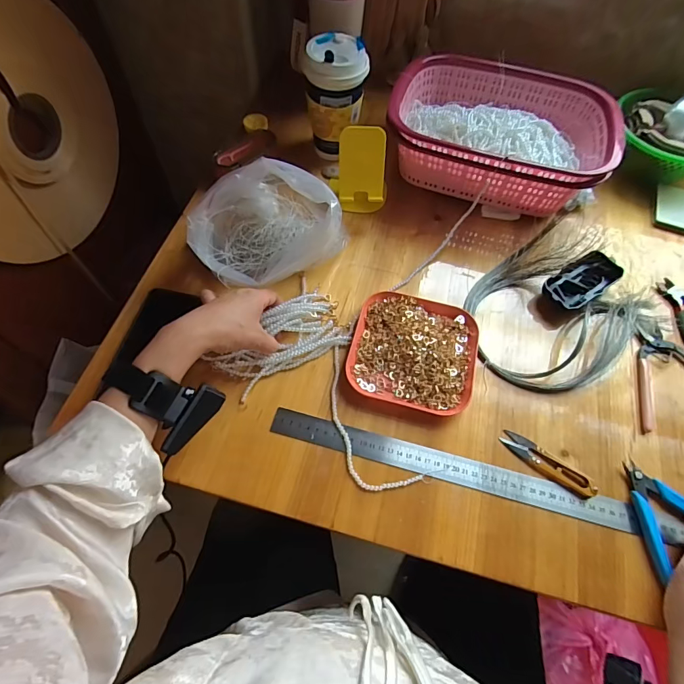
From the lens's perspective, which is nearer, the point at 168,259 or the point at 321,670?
the point at 321,670

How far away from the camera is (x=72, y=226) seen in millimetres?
735

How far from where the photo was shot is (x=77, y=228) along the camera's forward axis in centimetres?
74.9

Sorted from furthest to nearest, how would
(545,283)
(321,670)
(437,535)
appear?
(545,283) > (437,535) > (321,670)

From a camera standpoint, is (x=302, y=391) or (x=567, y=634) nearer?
(x=302, y=391)

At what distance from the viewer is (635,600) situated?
38.2cm

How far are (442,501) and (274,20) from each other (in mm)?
808

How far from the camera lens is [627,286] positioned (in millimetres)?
555

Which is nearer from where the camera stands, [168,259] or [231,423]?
[231,423]

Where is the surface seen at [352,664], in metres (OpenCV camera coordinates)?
(0.005, 0.172, 0.220)

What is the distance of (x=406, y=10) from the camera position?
2.169ft

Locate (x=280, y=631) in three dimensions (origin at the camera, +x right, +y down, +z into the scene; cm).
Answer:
(-3.6, 17.0, 24.2)

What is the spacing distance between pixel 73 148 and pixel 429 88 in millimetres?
591

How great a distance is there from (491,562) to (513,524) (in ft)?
0.142

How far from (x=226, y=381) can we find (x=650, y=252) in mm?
609

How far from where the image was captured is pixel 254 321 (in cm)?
42.1

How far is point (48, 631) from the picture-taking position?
22.8 centimetres

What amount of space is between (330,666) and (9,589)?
0.190 meters

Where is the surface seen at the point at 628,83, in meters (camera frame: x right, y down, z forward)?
(0.474, -0.427, 0.681)

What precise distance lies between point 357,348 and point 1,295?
0.601 meters

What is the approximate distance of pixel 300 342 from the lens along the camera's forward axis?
483 millimetres

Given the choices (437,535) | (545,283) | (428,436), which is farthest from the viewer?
(545,283)

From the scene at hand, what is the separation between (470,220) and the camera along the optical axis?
0.605 m
